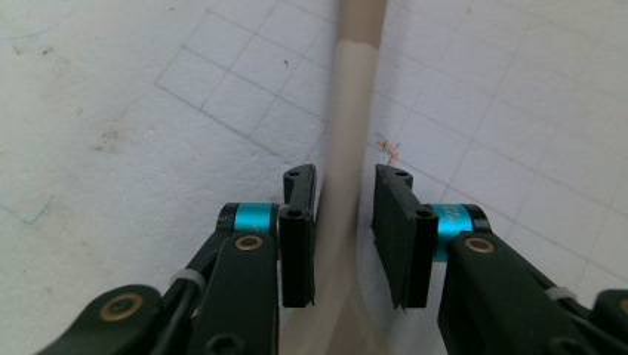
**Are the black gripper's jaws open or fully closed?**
Open

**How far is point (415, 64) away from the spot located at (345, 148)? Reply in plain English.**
4.4 cm or so.

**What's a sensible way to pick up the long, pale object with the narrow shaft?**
Hold it firmly but gently around the narrow shaft so it doesn't twist or slip.

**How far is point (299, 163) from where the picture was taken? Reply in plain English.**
That's 11.7 cm.

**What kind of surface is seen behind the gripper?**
A whitish surface with faint grid lines

